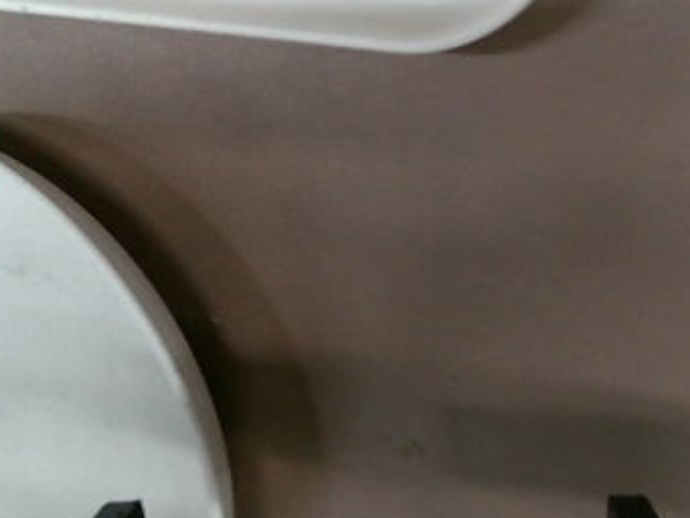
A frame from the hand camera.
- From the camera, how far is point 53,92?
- Roughly 0.224 m.
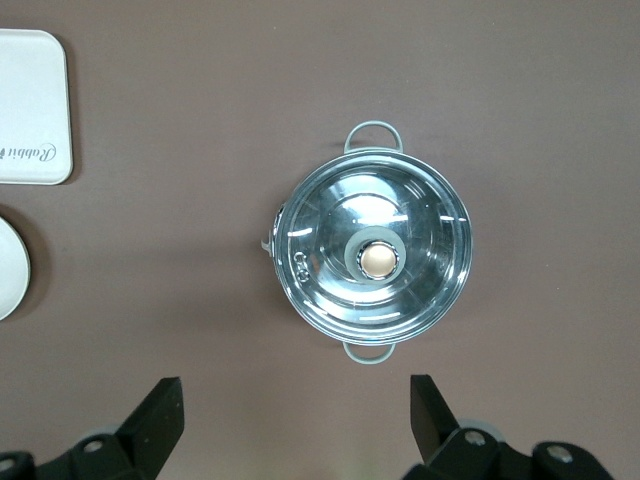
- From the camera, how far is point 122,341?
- Roughly 0.640 m.
